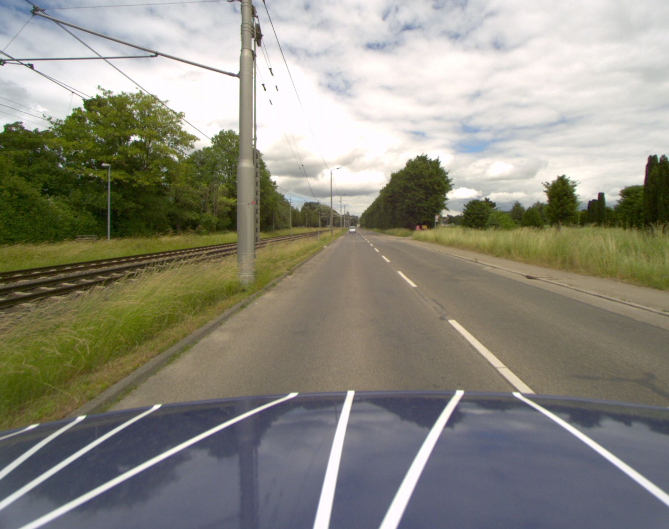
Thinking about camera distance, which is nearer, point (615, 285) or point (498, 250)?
point (615, 285)

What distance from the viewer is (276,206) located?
213 feet

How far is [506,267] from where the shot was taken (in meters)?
12.2

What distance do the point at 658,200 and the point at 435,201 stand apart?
3589cm

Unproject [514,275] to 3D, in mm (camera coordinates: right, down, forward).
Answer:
(6011, 355, 10450)

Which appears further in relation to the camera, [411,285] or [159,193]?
[159,193]

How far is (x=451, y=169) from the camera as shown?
1970 inches

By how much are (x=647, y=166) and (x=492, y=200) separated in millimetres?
34210

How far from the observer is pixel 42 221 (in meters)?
22.9

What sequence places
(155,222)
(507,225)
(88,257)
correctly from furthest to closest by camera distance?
1. (155,222)
2. (507,225)
3. (88,257)

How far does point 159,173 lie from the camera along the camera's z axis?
3107 centimetres

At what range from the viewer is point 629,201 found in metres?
25.8

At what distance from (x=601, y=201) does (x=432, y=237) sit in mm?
18078

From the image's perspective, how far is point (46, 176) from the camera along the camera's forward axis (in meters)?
26.2

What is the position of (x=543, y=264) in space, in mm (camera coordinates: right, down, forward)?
(7801, -15, 11587)

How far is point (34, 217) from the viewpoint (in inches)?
876

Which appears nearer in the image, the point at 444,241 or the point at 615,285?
the point at 615,285

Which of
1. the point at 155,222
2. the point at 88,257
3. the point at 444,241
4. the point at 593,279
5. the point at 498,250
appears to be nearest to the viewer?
the point at 593,279

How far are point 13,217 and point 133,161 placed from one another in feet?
51.5

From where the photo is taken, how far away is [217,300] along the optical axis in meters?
7.02

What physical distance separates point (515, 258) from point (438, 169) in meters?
40.3

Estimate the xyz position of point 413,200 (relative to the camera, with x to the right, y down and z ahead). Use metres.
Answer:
(12.82, -10.17, 49.65)

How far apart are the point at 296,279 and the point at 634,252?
11.3 metres
